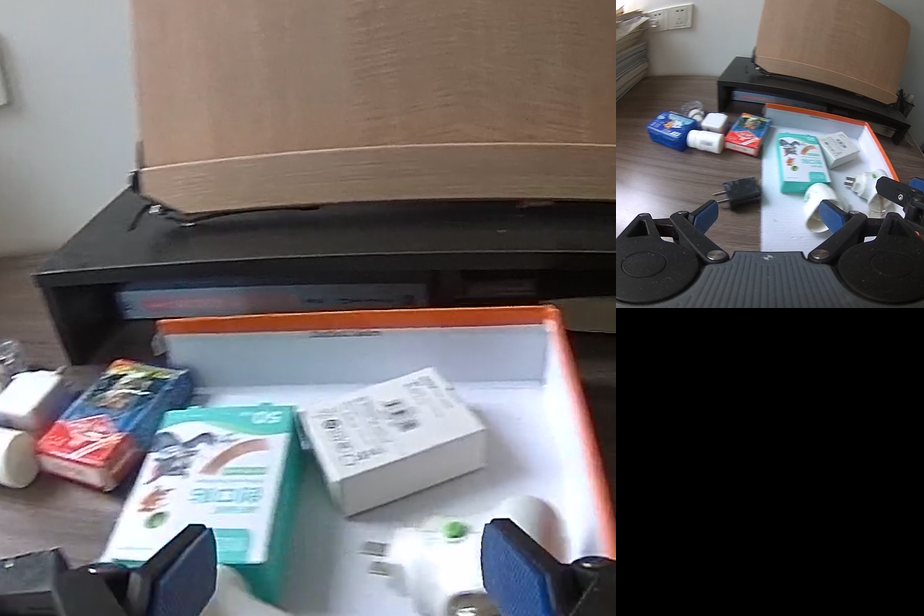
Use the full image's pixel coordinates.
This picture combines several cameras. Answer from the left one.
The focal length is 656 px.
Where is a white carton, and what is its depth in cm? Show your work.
Position in the image: (396, 439)
Endpoints: (319, 465), (470, 411)
Span in pixels = √((470 − 319)² + (465 − 411)²) = 160 px
Actual span ≈ 7.8 cm
Depth = focal length × actual span / span in pixels = 656 × 7.8 / 160 = 32.0 cm
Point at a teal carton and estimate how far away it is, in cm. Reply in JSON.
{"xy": [220, 500], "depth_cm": 27.7}
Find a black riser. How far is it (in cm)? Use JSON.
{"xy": [432, 263], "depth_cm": 36.0}
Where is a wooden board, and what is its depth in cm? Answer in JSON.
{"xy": [422, 9], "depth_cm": 35.9}
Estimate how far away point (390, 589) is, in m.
0.267
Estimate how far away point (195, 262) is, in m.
0.382
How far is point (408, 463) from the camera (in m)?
0.297
